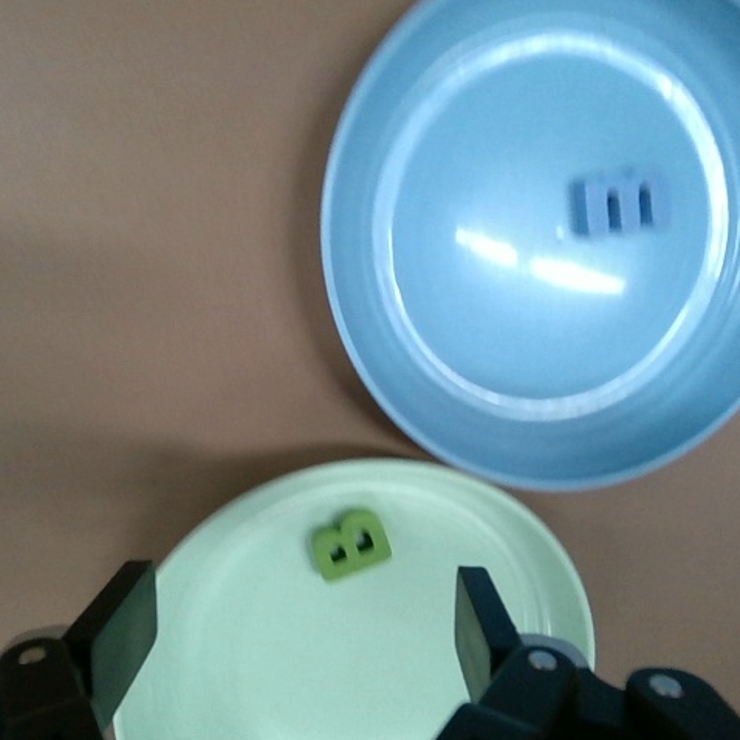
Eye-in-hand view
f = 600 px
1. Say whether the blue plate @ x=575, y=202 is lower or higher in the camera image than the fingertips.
The blue plate @ x=575, y=202 is higher in the camera image.
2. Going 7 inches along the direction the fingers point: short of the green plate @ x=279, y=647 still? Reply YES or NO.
NO
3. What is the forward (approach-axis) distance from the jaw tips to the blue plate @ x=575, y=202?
Something like 8.4 centimetres.
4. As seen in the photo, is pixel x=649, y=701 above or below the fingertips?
Pixel x=649, y=701 appears below the fingertips in the photo.
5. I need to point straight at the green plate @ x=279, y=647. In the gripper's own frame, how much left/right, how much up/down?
It's 1.7 centimetres to the left and 6.0 centimetres down in the gripper's frame.
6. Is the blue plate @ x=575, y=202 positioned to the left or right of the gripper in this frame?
I'd say right.
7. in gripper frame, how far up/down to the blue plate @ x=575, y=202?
The TCP, moving up or down in the end effector's frame to center on the blue plate @ x=575, y=202, needs to go 12.4 centimetres up.
